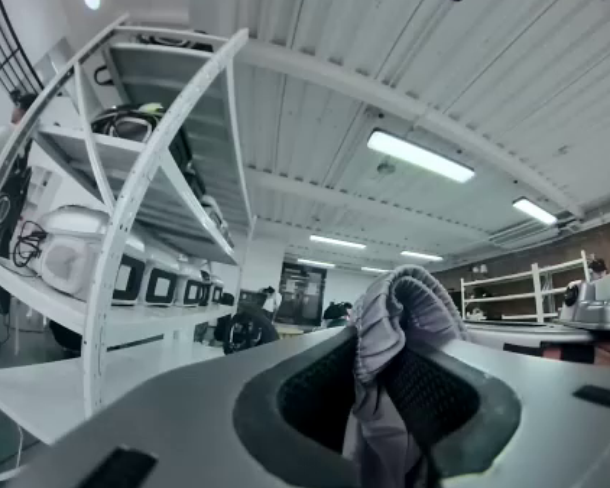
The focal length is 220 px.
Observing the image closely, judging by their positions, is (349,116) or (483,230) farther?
(483,230)

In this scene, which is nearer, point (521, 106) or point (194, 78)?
point (194, 78)

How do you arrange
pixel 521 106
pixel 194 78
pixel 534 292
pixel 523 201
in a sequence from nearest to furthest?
pixel 194 78, pixel 521 106, pixel 523 201, pixel 534 292

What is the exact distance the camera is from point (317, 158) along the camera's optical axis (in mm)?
2689

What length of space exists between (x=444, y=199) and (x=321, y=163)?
2.004 metres

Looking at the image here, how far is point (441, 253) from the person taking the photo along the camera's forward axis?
454.8 cm

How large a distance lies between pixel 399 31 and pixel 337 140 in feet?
4.434

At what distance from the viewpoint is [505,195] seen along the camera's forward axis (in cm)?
230.2

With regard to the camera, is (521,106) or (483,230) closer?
(521,106)

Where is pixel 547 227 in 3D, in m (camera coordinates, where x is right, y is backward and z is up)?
(4.390, -2.442, 0.193)

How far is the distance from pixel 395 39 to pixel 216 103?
1320mm

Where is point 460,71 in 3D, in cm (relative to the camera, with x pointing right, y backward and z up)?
(111.7, -108.2, 135.2)

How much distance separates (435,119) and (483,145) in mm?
647

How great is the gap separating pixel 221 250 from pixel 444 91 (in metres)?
2.130

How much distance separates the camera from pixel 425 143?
6.378 ft

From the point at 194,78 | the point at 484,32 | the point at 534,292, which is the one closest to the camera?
the point at 194,78

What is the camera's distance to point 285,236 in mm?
5546

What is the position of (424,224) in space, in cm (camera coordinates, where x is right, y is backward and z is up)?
(212.9, -351.5, 33.1)

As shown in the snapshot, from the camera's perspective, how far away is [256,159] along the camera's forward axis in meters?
3.001

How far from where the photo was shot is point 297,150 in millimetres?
2630

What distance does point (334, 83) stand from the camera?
1399mm

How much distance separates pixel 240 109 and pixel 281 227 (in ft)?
10.697

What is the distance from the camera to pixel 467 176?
172.7 centimetres
